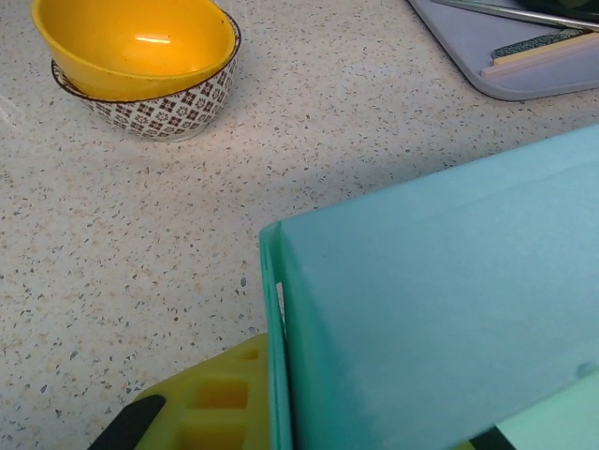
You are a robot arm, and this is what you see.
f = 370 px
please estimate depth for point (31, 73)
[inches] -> 12.5 in.
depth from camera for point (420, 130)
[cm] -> It's 27.1 cm away.
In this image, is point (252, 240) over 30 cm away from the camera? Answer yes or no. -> No
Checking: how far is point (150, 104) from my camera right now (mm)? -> Close to 204 mm.
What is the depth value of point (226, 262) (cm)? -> About 21.6 cm from the camera.
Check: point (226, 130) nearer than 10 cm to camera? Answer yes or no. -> No
